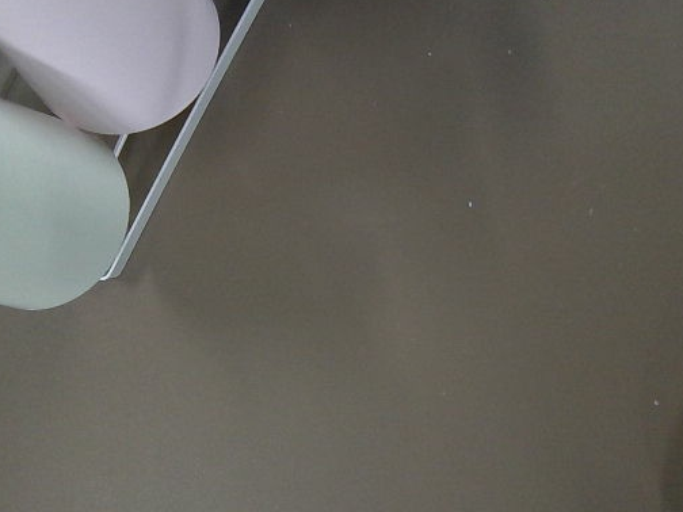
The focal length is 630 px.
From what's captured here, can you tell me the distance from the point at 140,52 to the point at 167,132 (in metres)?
0.097

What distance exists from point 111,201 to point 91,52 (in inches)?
2.49

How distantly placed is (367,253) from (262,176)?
2.75 inches

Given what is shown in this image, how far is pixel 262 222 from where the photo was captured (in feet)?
1.106

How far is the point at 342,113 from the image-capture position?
1.091 ft

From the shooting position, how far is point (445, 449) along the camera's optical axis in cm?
34.0

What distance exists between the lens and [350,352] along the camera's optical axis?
339 mm

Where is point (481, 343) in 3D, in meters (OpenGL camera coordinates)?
(0.075, -0.047, -0.337)

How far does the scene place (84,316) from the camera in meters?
0.342

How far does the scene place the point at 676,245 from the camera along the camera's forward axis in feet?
1.089

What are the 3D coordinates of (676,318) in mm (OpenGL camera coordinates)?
(177, -33, -334)

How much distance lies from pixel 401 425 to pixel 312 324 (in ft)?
0.240

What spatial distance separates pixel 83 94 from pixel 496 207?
0.206 metres

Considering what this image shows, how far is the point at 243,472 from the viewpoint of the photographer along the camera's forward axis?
0.344 metres

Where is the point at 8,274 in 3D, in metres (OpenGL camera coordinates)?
(-0.123, -0.007, -0.231)

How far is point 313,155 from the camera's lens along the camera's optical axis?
1.097 feet

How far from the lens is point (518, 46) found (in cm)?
32.8

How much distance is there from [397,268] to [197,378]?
124 mm
